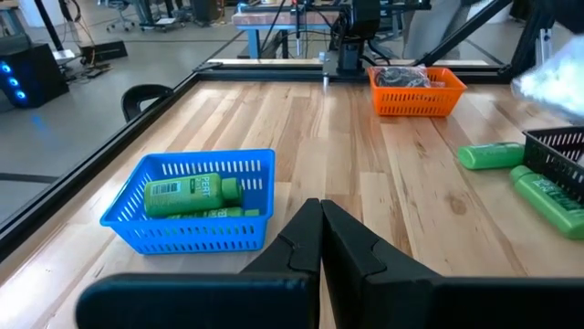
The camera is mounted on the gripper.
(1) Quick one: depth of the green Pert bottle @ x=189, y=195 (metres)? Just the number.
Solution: 0.308
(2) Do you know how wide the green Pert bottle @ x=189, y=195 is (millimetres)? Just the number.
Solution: 37
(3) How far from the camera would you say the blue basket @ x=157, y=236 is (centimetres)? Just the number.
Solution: 27.7
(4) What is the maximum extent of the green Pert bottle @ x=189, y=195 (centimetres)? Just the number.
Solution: 10.0
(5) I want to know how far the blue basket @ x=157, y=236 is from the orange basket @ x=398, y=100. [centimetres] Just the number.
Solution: 42.9
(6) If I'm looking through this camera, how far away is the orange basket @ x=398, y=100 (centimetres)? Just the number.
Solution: 51.2
